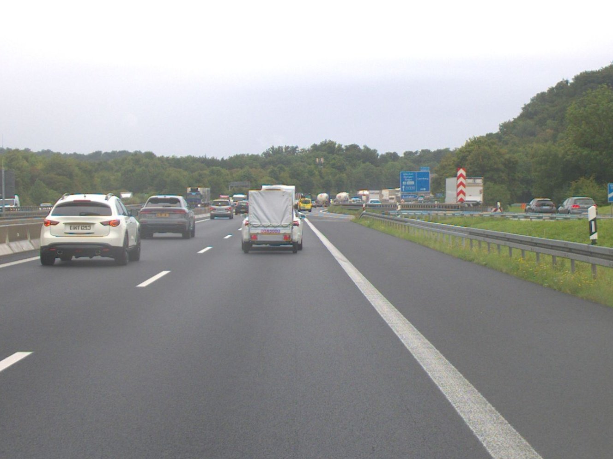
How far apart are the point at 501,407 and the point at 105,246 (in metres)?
23.8

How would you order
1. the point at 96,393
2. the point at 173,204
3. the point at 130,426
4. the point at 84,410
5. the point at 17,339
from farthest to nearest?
the point at 173,204, the point at 17,339, the point at 96,393, the point at 84,410, the point at 130,426

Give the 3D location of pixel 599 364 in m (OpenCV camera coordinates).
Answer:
(2.73, 1.25, 14.76)

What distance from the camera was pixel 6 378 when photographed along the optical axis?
13.4 metres

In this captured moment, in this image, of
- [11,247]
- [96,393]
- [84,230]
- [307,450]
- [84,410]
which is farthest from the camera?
[11,247]

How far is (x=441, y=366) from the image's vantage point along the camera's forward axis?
14384mm

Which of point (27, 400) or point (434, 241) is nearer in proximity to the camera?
point (27, 400)

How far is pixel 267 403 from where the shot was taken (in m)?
11.8

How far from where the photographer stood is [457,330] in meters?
18.1

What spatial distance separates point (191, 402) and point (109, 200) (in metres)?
23.6

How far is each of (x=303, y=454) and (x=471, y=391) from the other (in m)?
3.38

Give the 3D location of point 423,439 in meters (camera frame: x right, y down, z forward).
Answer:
(0.74, 1.33, 10.04)

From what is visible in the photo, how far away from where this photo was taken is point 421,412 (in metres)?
11.3

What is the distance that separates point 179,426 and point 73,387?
88.8 inches

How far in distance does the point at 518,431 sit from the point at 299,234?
33.5 m

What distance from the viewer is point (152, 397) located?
1219 centimetres

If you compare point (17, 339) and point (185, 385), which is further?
point (17, 339)

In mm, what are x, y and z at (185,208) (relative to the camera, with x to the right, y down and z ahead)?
(-4639, -799, 60706)

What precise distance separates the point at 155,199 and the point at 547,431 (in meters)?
50.6

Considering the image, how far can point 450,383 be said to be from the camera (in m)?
13.1

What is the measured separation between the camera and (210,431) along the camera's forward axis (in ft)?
34.2

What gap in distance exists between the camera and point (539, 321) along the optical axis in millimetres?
19813

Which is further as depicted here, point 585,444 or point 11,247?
point 11,247
